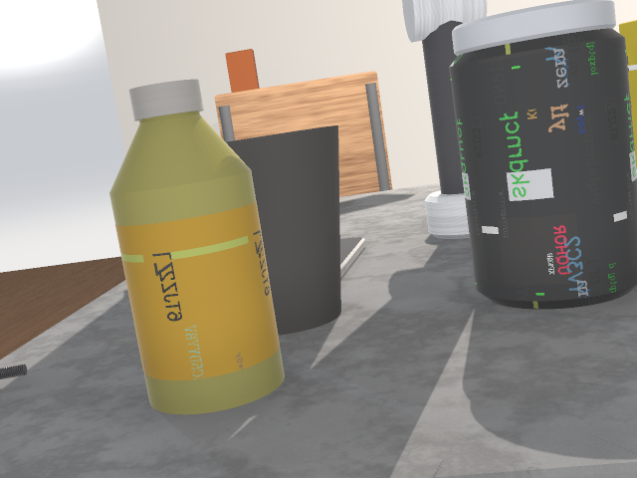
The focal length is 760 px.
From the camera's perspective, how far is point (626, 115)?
378 mm

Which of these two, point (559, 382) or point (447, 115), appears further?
point (447, 115)

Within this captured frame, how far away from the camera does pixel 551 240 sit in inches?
14.71

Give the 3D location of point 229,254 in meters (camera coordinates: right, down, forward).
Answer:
(-0.036, 0.006, 0.307)

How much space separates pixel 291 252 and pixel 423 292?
101mm

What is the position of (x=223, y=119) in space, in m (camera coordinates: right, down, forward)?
(-0.240, -0.299, 1.894)

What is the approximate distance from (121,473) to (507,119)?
0.239 meters

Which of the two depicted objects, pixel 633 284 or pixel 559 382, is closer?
pixel 559 382

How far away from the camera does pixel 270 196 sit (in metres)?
0.390

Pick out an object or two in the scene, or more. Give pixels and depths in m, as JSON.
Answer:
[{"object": "jar", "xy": [548, 155], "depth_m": 0.366}, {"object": "bottle", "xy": [193, 259], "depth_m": 0.302}]

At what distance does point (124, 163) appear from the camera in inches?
12.34

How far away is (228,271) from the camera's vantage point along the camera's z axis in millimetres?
307

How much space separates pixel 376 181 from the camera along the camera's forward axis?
6.496 feet

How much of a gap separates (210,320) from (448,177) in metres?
0.358

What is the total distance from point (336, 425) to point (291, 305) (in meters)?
0.133

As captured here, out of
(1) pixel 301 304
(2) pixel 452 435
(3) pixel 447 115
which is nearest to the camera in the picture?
(2) pixel 452 435

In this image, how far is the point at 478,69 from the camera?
37.6cm

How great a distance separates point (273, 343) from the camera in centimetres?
32.9
